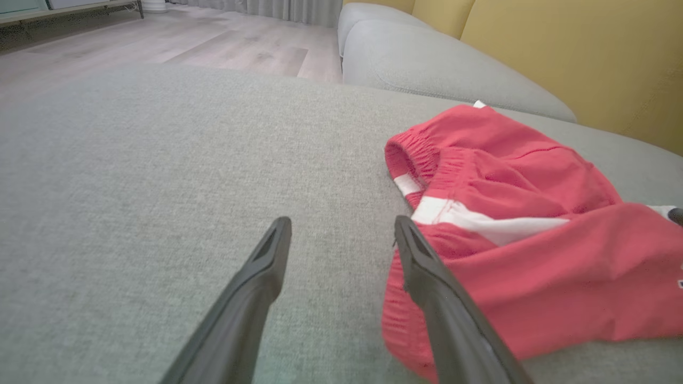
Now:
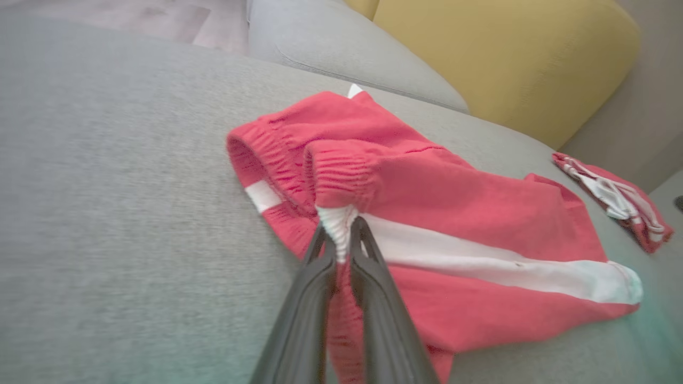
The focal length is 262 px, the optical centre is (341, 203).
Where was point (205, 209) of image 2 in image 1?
[374, 195]
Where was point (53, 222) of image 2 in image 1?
[288, 197]
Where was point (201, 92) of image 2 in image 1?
[348, 116]
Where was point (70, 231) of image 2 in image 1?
[299, 204]
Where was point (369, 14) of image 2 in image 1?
[456, 34]
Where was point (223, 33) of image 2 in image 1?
[318, 68]
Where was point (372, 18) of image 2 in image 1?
[460, 37]
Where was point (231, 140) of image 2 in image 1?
[391, 144]
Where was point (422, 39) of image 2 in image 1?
[517, 52]
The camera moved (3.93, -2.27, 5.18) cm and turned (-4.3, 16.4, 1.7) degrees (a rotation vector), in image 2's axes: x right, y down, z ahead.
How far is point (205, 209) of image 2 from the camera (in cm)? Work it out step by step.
In image 1: (374, 195)
Lens distortion: small
Without the rotation = (374, 195) rotated by (4.3, -16.4, -1.7) degrees = (298, 175)
Disparity in x = 298 - 205 = 93 px
Pixels from centre = 298 - 341 = -43 px
Depth = (focal length * move right - pixels from centre * move ahead) / disparity = (262 * 3.93 - (-43) * 5.18) / 93 = (1029.66 - (-222.74)) / 93 = 1252.4 / 93 = 13.5 cm
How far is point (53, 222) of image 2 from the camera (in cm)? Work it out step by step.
In image 1: (288, 197)
Lens distortion: too large to triangulate
Depth by eye: about 10.5 cm
